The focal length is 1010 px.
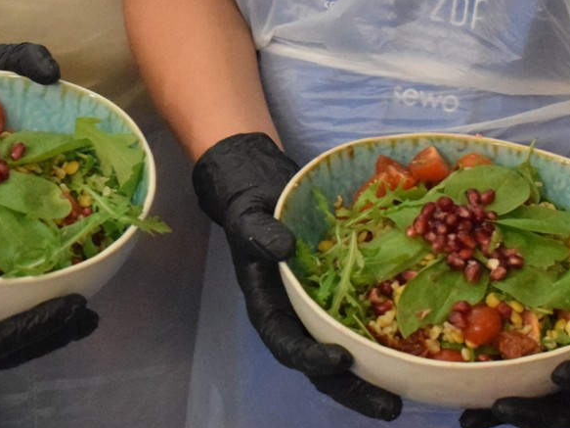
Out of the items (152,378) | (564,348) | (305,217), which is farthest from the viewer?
(152,378)

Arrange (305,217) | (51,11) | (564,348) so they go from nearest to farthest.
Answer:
(564,348)
(305,217)
(51,11)

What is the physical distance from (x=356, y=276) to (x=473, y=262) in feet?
0.27

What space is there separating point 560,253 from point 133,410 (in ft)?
2.20

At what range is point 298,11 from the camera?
3.01 ft

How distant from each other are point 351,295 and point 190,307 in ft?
1.79

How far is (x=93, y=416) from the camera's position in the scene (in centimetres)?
124

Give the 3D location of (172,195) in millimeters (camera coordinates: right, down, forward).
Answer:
(-131, -22, 1179)

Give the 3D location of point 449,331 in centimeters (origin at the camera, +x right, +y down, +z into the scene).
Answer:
(12, 8, 73)

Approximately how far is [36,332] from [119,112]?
0.68 feet

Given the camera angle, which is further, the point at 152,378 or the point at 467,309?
the point at 152,378

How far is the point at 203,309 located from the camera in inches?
43.9

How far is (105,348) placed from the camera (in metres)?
1.21

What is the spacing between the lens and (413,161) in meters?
0.85

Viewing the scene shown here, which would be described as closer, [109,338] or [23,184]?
[23,184]

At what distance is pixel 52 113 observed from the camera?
2.92 feet

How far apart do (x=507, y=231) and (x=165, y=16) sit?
39 centimetres

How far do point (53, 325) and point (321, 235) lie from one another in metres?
0.23

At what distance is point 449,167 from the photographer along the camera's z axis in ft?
2.79

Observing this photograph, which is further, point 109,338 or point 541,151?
point 109,338

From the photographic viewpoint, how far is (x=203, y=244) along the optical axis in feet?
4.07

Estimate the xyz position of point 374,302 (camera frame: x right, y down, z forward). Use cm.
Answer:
(7, 6, 75)

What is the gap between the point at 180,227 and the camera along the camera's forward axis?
1.20m
